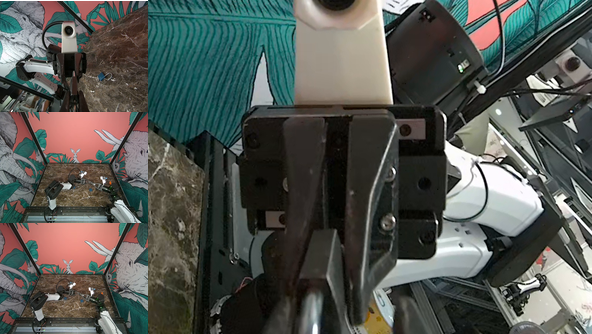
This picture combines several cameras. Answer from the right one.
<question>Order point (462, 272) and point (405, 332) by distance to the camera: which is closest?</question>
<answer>Point (405, 332).</answer>
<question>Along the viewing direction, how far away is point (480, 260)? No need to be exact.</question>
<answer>46 centimetres.</answer>
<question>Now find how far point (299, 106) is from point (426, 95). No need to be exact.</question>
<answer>10 centimetres.</answer>
